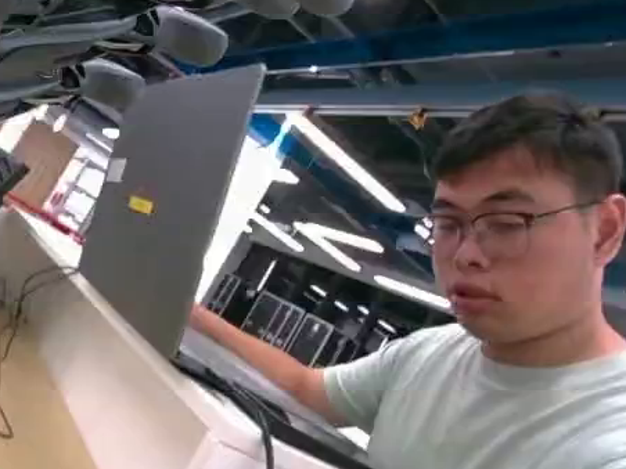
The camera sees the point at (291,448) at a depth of 436 mm.
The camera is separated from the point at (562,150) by 538 mm.
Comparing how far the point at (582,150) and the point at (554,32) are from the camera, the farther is the point at (554,32).
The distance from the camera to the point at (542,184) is 539 mm.
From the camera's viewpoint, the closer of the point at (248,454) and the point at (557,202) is the point at (248,454).
